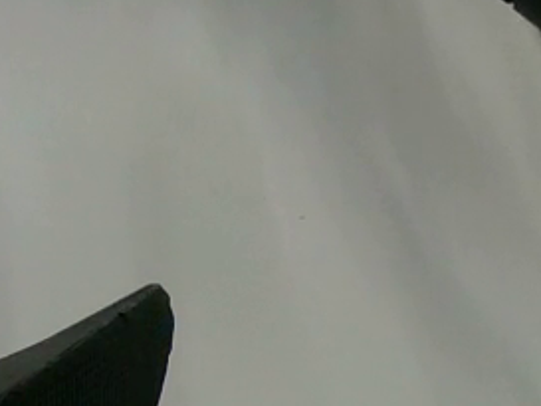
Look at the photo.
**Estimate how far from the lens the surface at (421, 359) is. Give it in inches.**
20.3 inches

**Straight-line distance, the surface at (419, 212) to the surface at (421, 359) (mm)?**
113 millimetres

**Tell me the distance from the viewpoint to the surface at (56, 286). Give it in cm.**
40.1 centimetres

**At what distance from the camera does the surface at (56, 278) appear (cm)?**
40.3 centimetres

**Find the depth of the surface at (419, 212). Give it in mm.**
571 millimetres

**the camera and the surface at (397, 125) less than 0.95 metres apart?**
Yes

